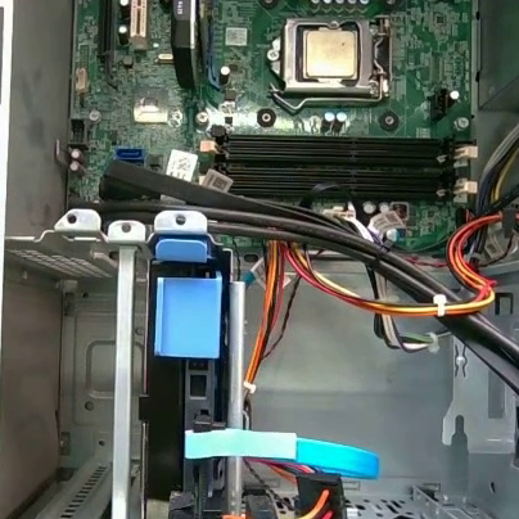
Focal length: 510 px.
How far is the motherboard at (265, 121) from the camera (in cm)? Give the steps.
Physical size ≈ 24.2 cm
Edges: (72, 117), (470, 126)
Size in the image = √((470 − 72)² + (126 − 117)²) = 398 px
Distance from the camera = focal length × physical size / size in the image = 510 × 24.2 / 398 = 31.0 cm
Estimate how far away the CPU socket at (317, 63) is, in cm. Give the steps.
Physical size ≈ 7.3 cm
Edges: (270, 63), (389, 63)
Size in the image = 389 − 270 = 119 px
Distance from the camera = focal length × physical size / size in the image = 510 × 7.3 / 119 = 31.3 cm
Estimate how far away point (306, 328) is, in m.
0.322
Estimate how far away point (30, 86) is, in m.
0.243
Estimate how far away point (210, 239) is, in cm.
16.9
